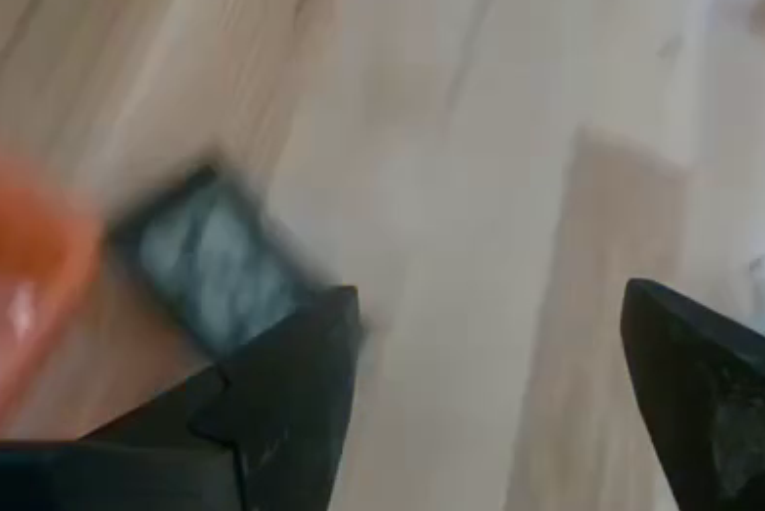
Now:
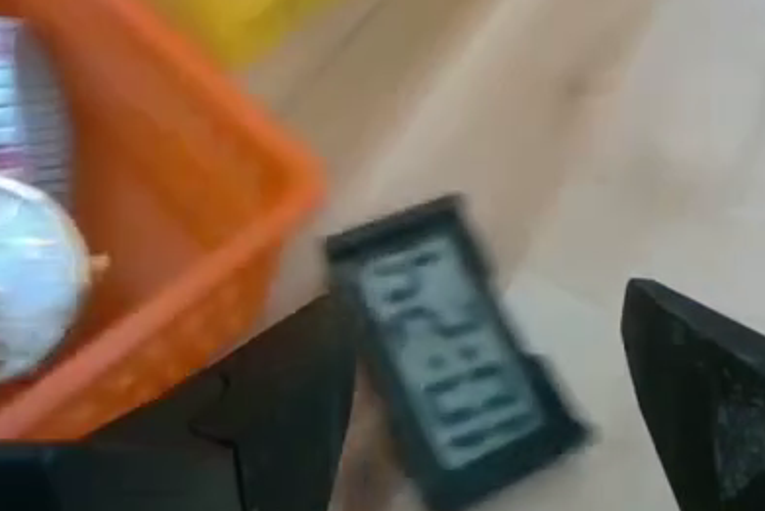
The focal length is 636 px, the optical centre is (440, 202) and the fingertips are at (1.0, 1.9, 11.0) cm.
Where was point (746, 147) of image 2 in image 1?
[465, 44]
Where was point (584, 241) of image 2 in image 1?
[334, 156]
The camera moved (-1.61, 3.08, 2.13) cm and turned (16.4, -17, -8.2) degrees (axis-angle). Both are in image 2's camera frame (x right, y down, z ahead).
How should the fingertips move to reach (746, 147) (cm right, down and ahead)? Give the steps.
Match in image 1: (465, 44)
Lens distortion: small
With the camera's turn undone = (465, 44) rotated by (-16.4, 17, 8.2) degrees = (669, 245)
Shift in y = 245 - 147 = 98 px
Pixels from centre = 245 - 202 = 43 px
Depth = (focal length * move down - pixels from centre * move ahead) / shift = (636 * 3.08 - 43 * 2.13) / 98 = (1958.88 - 91.59) / 98 = 1867.29 / 98 = 19.1 cm
Right of the camera = (x - centre x) * depth / focal length = (746 - 440) * 19.1 / 636 = 9.2 cm
Down from the camera = (y - centre y) * depth / focal length = (147 - 202) * 19.1 / 636 = -1.7 cm
From the fingertips = (right, down, depth) - fingertips = (9.2, -1.7, 19.1) - (1.0, 1.9, 11.0) = (8.2, -3.6, 8.1) cm
Would the fingertips close on that exact spot? no
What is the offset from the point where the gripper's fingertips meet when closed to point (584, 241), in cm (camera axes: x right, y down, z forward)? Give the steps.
Match in image 1: (334, 156)
Lens distortion: small
With the camera's turn undone = (334, 156) rotated by (-16.4, 17, 8.2) degrees = (519, 340)
Shift in y = 340 - 241 = 99 px
Pixels from centre = 340 - 202 = 138 px
Depth = (focal length * move down - pixels from centre * move ahead) / shift = (636 * 3.08 - 138 * 2.13) / 99 = (1958.88 - 293.94) / 99 = 1664.94 / 99 = 16.8 cm
Right of the camera = (x - centre x) * depth / focal length = (584 - 440) * 16.8 / 636 = 3.8 cm
Down from the camera = (y - centre y) * depth / focal length = (241 - 202) * 16.8 / 636 = 1.0 cm
From the fingertips = (right, down, depth) - fingertips = (3.8, 1.0, 16.8) - (1.0, 1.9, 11.0) = (2.8, -0.9, 5.8) cm
Would the fingertips close on that exact spot? no
